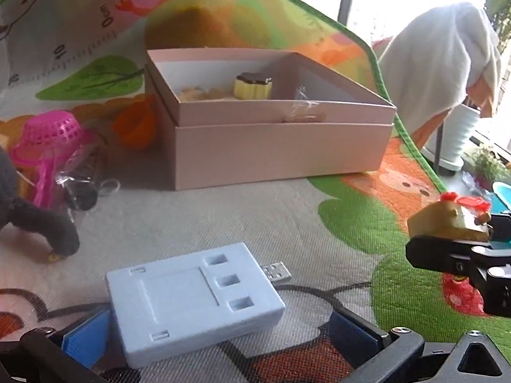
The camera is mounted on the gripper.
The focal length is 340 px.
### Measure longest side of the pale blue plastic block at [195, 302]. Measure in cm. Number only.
7

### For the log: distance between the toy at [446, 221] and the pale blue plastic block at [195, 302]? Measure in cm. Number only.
14

